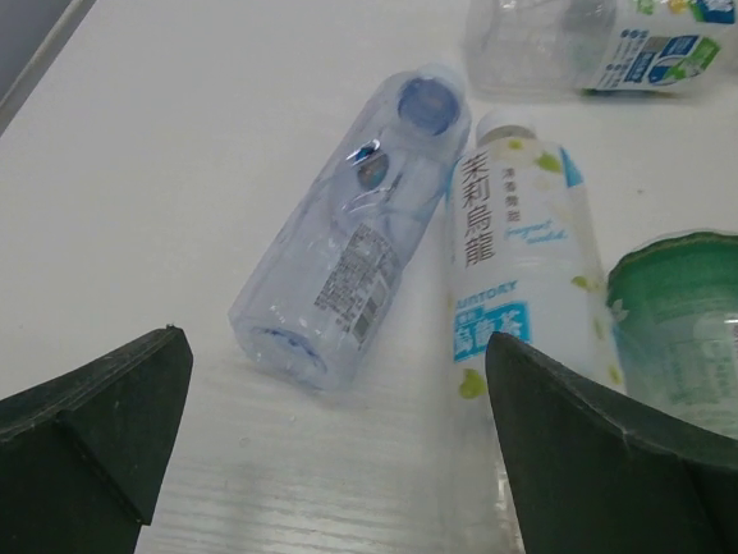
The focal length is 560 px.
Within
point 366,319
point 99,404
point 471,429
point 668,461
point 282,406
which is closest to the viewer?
point 668,461

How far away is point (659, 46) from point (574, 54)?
0.047m

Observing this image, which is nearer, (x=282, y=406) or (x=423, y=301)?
(x=282, y=406)

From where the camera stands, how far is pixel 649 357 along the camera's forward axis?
195 millimetres

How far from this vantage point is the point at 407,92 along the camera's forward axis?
0.908 feet

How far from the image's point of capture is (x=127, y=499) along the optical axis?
10.9 centimetres

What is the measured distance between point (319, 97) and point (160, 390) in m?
0.254

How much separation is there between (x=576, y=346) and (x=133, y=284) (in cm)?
19.7

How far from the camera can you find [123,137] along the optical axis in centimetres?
31.2

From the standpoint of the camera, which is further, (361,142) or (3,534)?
(361,142)

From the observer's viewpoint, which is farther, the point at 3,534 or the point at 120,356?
the point at 120,356

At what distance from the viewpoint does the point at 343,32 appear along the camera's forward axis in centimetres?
37.8

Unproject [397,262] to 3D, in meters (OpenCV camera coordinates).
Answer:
(0.011, -0.006, 0.229)

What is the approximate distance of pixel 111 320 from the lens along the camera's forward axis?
0.820ft

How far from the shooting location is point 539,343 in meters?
0.189

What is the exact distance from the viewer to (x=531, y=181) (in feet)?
0.756

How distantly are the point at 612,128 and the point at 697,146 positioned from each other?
5.2 cm

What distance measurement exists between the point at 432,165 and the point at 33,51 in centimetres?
30.8

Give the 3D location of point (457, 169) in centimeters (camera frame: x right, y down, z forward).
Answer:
(4.0, -4.9, 25.7)

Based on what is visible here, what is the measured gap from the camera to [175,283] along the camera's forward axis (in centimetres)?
26.2

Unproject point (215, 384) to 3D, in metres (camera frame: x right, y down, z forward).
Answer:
(-0.066, 0.046, 0.237)

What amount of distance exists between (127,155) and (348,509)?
0.730 ft

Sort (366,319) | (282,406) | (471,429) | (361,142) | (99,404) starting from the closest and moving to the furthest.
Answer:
(99,404)
(471,429)
(366,319)
(282,406)
(361,142)
